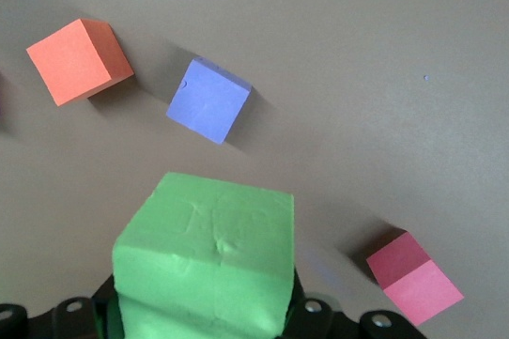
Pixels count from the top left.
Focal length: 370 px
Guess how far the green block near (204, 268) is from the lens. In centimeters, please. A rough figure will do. Approximately 11 centimeters.
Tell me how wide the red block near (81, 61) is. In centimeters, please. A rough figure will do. Approximately 8 centimeters.
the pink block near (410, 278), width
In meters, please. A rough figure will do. Approximately 0.06 meters.
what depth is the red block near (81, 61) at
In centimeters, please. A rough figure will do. Approximately 33 centimeters.
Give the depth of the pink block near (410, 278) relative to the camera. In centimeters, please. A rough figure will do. Approximately 37 centimeters.
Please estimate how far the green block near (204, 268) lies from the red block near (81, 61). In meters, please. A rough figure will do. Approximately 0.28 meters.
